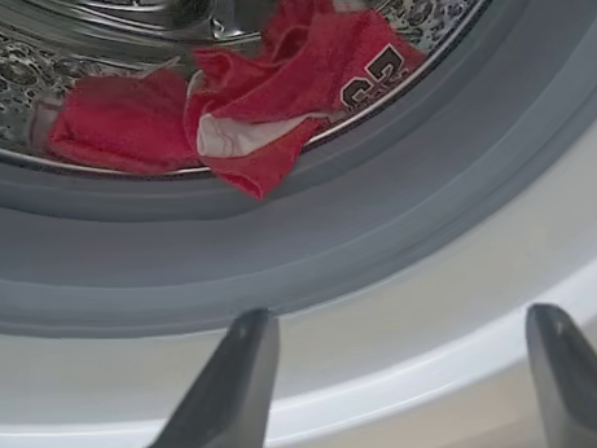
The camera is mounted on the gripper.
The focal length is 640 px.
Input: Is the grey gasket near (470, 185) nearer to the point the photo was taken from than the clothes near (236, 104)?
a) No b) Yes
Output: b)
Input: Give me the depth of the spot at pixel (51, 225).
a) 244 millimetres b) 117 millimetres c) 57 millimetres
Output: a)
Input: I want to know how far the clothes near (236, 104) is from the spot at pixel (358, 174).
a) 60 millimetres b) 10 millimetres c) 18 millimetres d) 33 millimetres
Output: a)
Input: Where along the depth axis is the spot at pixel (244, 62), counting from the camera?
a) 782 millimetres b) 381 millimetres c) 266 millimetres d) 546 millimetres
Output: c)
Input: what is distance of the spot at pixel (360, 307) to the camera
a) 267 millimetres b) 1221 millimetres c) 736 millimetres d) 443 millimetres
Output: a)
